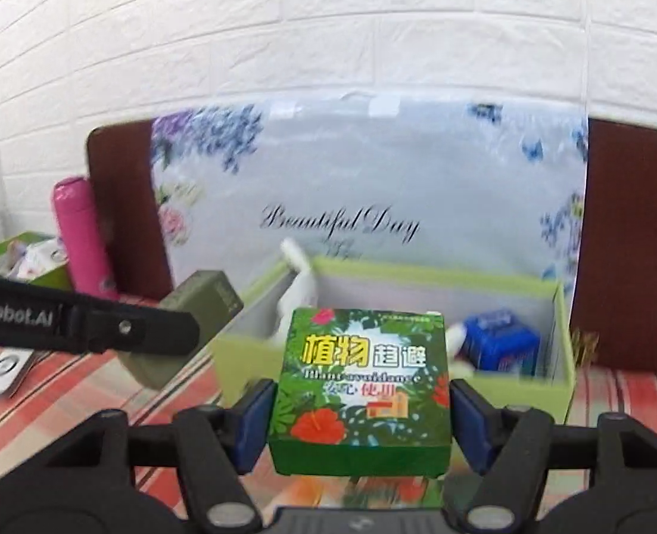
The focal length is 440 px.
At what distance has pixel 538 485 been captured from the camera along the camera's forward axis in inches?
2.44

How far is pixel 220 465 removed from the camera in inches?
2.78

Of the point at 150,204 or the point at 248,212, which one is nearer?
the point at 248,212

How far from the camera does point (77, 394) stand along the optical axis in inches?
15.97

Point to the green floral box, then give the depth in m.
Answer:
(361, 391), 0.129 m

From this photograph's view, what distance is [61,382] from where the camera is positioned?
0.422m

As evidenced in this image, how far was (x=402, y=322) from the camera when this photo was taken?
14.8cm

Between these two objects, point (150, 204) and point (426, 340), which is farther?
point (150, 204)

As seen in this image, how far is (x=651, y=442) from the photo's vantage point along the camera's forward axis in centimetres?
6.6

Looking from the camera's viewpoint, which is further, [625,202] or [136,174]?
[136,174]

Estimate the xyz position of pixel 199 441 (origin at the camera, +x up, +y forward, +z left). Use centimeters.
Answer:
(-3.4, 7.9, 2.5)

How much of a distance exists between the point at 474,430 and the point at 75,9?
750mm

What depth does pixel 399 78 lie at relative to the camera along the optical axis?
0.396 metres

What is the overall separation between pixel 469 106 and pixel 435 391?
0.311m

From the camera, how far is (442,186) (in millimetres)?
394

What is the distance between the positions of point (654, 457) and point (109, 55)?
685 mm

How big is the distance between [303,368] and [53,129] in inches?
28.49

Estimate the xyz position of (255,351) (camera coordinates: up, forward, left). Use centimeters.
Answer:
(-6.3, 32.8, 5.6)
